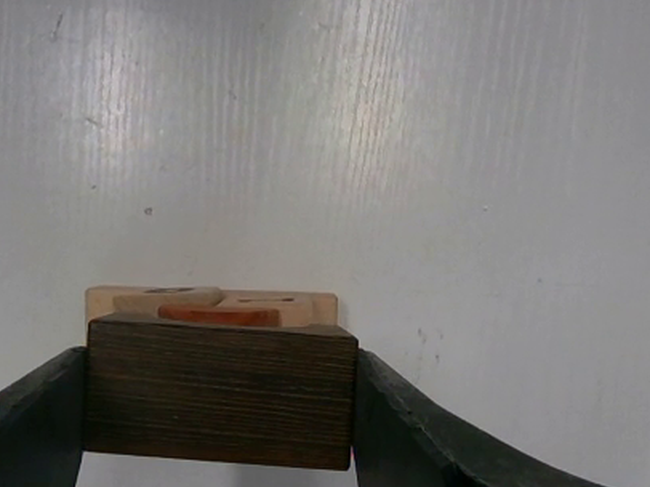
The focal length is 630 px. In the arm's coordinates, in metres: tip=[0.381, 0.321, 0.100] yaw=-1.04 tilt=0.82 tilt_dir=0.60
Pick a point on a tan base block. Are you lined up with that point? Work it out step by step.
Tan base block: pixel (117, 295)
Where the gripper would land if it went straight down: (219, 364)
Gap right in the image ≈ -0.045 m
Gap up in the image ≈ 0.011 m
Image right, in the arm's axes = (cos(yaw), sin(yaw)) = (cos(-1.04), sin(-1.04)) = (0.506, -0.862)
Image up, in the arm's axes = (-sin(yaw), cos(yaw)) = (0.862, 0.506)
Move = gap right · image right + gap up · image up = -0.045 · (0.506, -0.862) + 0.011 · (0.862, 0.506) = (-0.013, 0.044) m
Target = tip + move = (0.381, 0.321) + (-0.013, 0.044) = (0.368, 0.365) m
Length of the move = √((-0.013)² + 0.044²) = 0.046 m
Lined up (within 0.02 m)? 0.046 ≥ 0.02, so no
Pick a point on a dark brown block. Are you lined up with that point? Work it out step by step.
Dark brown block: pixel (221, 391)
Where the gripper would land if it went straight down: (219, 364)
Gap right in the image ≈ 0.002 m
Gap up in the image ≈ -0.003 m
Image right, in the arm's axes = (cos(yaw), sin(yaw)) = (cos(-1.04), sin(-1.04)) = (0.506, -0.862)
Image up, in the arm's axes = (-sin(yaw), cos(yaw)) = (0.862, 0.506)
Move = gap right · image right + gap up · image up = 0.002 · (0.506, -0.862) + (-0.003) · (0.862, 0.506) = (-0.002, -0.003) m
Target = tip + move = (0.381, 0.321) + (-0.002, -0.003) = (0.379, 0.318) m
Length of the move = √((-0.002)² + (-0.003)²) = 0.004 m
Lined up (within 0.02 m)? 0.004 < 0.02, so yes
